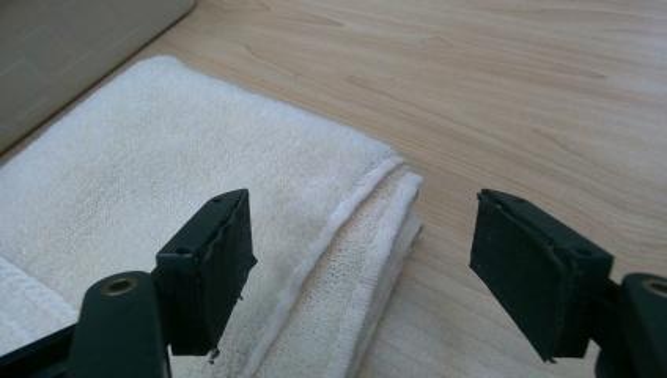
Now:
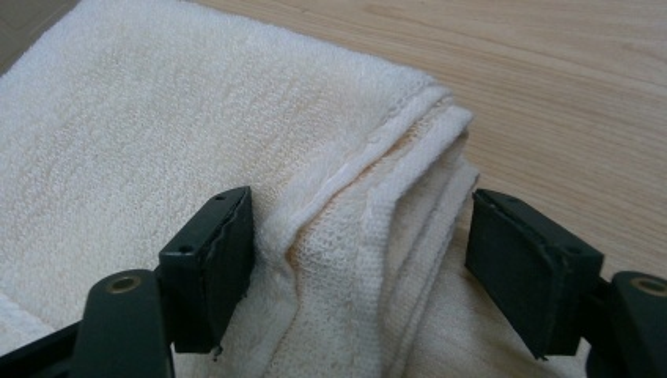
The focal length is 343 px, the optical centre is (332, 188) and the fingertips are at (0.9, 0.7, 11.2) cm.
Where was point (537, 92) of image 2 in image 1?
[472, 161]
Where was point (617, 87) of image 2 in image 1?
[528, 162]
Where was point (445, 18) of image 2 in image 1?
[410, 93]
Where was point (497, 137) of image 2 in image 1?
[441, 194]
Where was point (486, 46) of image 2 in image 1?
[438, 120]
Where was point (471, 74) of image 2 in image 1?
[425, 142]
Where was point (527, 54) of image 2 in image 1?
[467, 130]
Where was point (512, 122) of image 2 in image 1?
[452, 183]
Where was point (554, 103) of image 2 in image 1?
[483, 170]
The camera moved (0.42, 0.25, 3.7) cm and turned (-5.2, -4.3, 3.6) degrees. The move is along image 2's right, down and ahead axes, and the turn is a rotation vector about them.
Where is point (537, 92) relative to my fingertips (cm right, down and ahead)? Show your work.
Same point in image 1: (472, 161)
Lens distortion: small
Without the rotation = (472, 161) rotated by (5.2, 4.3, -3.6) degrees = (502, 118)
Disparity in x = 502 − 537 = -35 px
Pixels from centre = 502 − 332 = 170 px
Depth = (focal length × move right − pixels from centre × move ahead) ÷ disparity = (343 × 0.42 − 170 × 3.7) ÷ (-35) = (144.06 − 629) ÷ (-35) = -484.94 ÷ (-35) = 13.9 cm
Right of the camera = (x − centre x) × depth ÷ focal length = (537 − 332) × 13.9 ÷ 343 = 8.3 cm
Down from the camera = (y − centre y) × depth ÷ focal length = (92 − 188) × 13.9 ÷ 343 = -3.9 cm
From the fingertips = (right, down, depth) − fingertips = (8.3, -3.9, 13.9) − (0.9, 0.7, 11.2) = (7.4, -4.6, 2.7) cm
Would the fingertips close on that exact spot? no
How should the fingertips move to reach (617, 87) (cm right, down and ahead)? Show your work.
Same point in image 1: (528, 162)
Lens distortion: small
Without the rotation = (528, 162) rotated by (5.2, 4.3, -3.6) degrees = (563, 114)
Disparity in x = 563 − 617 = -54 px
Pixels from centre = 563 − 332 = 231 px
Depth = (focal length × move right − pixels from centre × move ahead) ÷ disparity = (343 × 0.42 − 231 × 3.7) ÷ (-54) = (144.06 − 854.7) ÷ (-54) = -710.64 ÷ (-54) = 13.2 cm
Right of the camera = (x − centre x) × depth ÷ focal length = (617 − 332) × 13.2 ÷ 343 = 11.0 cm
Down from the camera = (y − centre y) × depth ÷ focal length = (87 − 188) × 13.2 ÷ 343 = -3.9 cm
From the fingertips = (right, down, depth) − fingertips = (11.0, -3.9, 13.2) − (0.9, 0.7, 11.2) = (10.1, -4.6, 2.0) cm
Would the fingertips close on that exact spot? no
